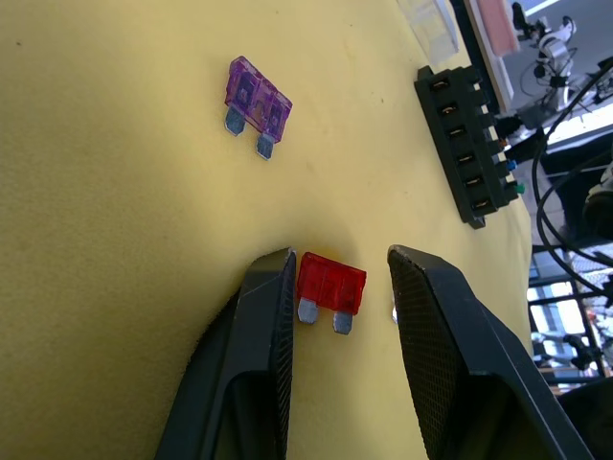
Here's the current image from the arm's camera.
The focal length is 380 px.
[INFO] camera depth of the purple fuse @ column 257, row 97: 0.10 m
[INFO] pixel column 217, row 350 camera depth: 0.07 m
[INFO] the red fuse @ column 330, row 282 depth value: 0.10 m
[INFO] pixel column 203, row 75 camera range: 0.09 m
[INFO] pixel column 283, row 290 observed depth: 0.07 m
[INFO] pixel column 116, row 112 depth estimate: 0.07 m
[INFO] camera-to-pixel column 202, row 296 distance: 0.08 m
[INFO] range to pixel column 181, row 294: 0.07 m
